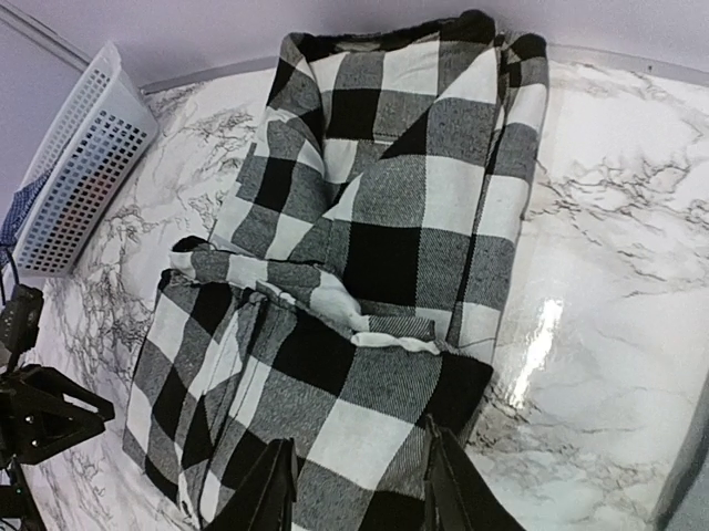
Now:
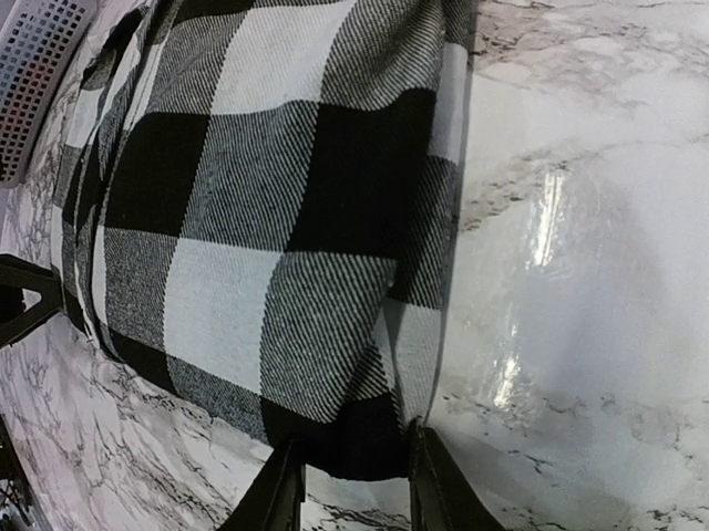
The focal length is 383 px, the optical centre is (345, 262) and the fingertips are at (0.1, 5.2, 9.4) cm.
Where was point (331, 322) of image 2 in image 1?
out of view
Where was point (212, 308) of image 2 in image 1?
out of view
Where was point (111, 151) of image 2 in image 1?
[220, 428]
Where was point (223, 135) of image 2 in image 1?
[313, 475]
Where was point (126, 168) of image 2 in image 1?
[240, 459]
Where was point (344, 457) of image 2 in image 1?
out of view
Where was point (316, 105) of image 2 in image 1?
[369, 490]
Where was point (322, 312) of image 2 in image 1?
out of view
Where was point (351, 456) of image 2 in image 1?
out of view
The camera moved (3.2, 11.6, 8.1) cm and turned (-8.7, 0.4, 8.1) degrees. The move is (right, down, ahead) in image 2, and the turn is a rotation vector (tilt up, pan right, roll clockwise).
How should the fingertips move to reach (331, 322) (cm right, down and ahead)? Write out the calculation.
In image 1: out of view, so can't triangulate
Depth ≈ 8.2 cm
Right of the camera = (x − centre x) × depth ÷ focal length = (331 − 345) × 8.2 ÷ 383 = -0.3 cm
Down from the camera = (y − centre y) × depth ÷ focal length = (322 − 262) × 8.2 ÷ 383 = 1.3 cm
Offset = (right, down, depth) − fingertips = (-0.3, 1.3, 8.2) − (0.1, 5.2, 9.4) = (-0.4, -3.9, -1.2) cm
Between the fingers? no
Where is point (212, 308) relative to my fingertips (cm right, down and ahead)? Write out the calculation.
In image 1: out of view, so can't triangulate
Depth ≈ 9.6 cm
Right of the camera ≈ -3.5 cm
Down from the camera ≈ 1.2 cm
Offset = (right, down, depth) − fingertips = (-3.5, 1.2, 9.6) − (0.1, 5.2, 9.4) = (-3.6, -4.0, 0.2) cm
Between the fingers? no
